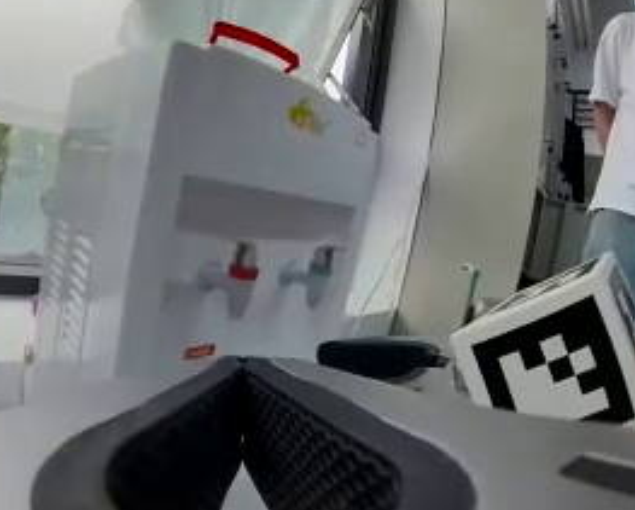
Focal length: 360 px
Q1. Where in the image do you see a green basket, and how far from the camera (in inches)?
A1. I can't spot any green basket.

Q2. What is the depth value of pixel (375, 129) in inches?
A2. 59.9 inches

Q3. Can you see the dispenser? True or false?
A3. true

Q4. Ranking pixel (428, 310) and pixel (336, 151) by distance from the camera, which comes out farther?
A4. pixel (428, 310)

